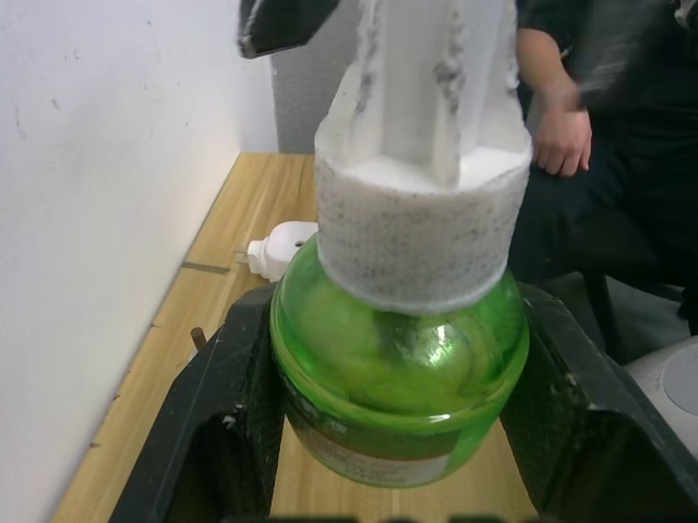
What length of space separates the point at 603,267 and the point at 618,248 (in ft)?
0.15

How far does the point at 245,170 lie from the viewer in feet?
1.81

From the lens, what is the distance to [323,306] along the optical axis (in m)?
0.06

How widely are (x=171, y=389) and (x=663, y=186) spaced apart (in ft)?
3.25

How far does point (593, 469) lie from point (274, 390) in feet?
0.16

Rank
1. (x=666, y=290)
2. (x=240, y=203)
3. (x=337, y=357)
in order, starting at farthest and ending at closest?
1. (x=666, y=290)
2. (x=240, y=203)
3. (x=337, y=357)

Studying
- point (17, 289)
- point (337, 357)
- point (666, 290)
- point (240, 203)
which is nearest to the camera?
point (337, 357)

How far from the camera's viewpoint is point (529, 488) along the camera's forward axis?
2.78 inches

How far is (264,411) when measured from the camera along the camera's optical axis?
65mm

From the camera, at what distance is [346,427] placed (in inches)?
2.42

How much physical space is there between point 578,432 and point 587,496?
0.46 inches

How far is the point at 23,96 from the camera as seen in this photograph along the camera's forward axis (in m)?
0.22

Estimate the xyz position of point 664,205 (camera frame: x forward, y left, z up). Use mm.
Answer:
(819, -601, 102)

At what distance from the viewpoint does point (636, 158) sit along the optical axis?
2.740 ft

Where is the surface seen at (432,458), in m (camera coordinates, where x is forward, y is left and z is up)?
(0.064, -0.013, -0.029)

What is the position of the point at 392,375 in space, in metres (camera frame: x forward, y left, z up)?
(0.058, -0.006, -0.016)

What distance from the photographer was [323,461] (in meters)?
0.07

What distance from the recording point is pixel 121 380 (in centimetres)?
32.7

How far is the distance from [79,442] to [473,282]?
32.2 centimetres

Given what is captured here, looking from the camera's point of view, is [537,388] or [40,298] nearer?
[537,388]

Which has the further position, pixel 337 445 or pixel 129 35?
pixel 129 35

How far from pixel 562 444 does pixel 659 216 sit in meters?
0.96
